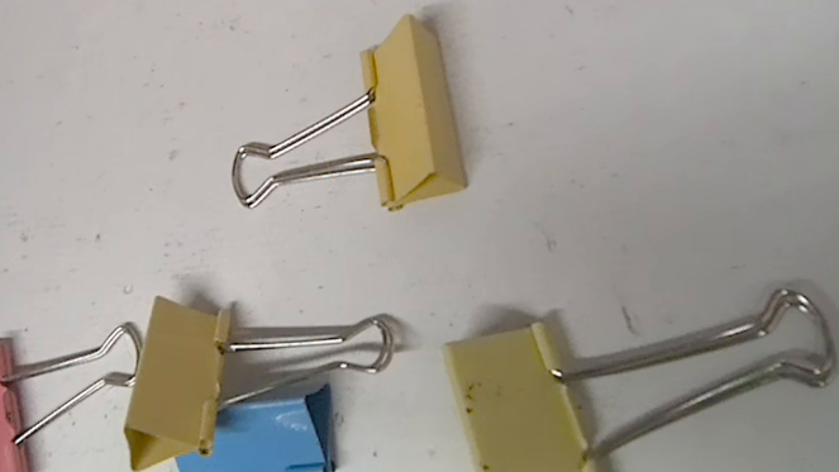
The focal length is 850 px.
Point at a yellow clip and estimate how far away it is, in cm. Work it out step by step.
Location: (170, 414)
Edge pixels: (164, 460), (188, 307)
Size in the image = √((188 - 164)² + (460 - 307)²) = 155 px
True size ≈ 4.8 cm
Distance = focal length × true size / size in the image = 850 × 4.8 / 155 = 26.3 cm
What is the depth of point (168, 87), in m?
0.323
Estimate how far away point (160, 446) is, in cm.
25.1
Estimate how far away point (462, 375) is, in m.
0.229
